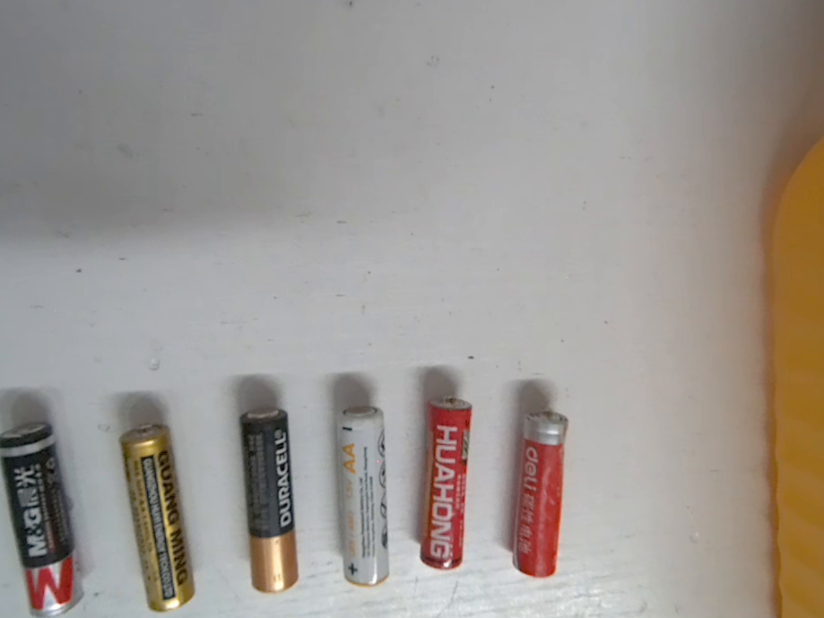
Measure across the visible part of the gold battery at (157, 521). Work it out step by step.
Actual size: about 4.9 cm
Edges: (143, 426), (171, 609)
Size in the image = sqrt((171 - 143)^2 + (609 - 426)^2) = 185 px
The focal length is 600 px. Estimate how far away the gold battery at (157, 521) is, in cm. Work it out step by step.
Depth = focal length * actual size / size in the image = 600 * 4.9 / 185 = 15.9 cm
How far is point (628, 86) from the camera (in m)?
0.189
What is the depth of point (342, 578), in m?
0.189
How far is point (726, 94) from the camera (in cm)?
19.5
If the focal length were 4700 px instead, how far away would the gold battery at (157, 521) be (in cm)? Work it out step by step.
Depth = focal length * actual size / size in the image = 4700 * 4.9 / 185 = 124.5 cm
